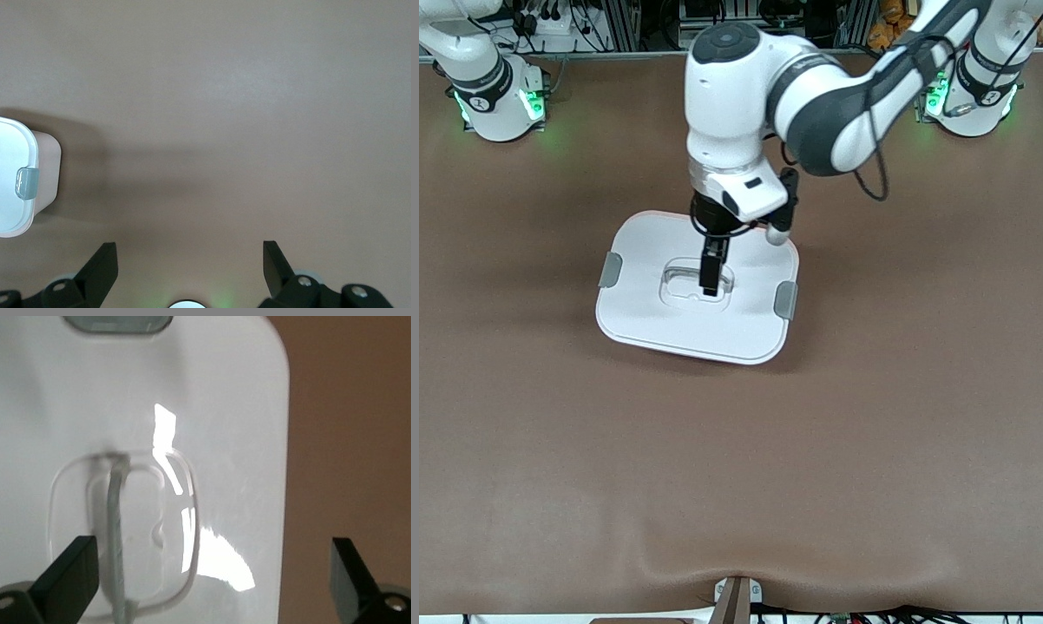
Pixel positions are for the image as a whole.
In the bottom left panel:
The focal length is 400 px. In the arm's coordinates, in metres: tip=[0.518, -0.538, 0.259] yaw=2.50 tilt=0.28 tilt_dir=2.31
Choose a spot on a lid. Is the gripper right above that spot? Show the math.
Lid: pixel (13, 388)
Going straight down, the gripper lands at: (162, 442)
Gap right in the image ≈ -0.099 m
Gap up in the image ≈ 0.068 m
Image right, in the arm's axes = (cos(yaw), sin(yaw)) = (cos(2.50), sin(2.50)) = (-0.801, 0.598)
Image up, in the arm's axes = (-sin(yaw), cos(yaw)) = (-0.598, -0.801)
Move = gap right × image right + gap up × image up = -0.099 × (-0.801, 0.598) + 0.068 × (-0.598, -0.801) = (0.039, -0.114) m
Goal = tip + move = (0.518, -0.538) + (0.039, -0.114) = (0.557, -0.652) m
Distance to move = √(0.039² + (-0.114)²) = 0.120 m
Lined up (within 0.02 m)? 0.120 ≥ 0.02, so no
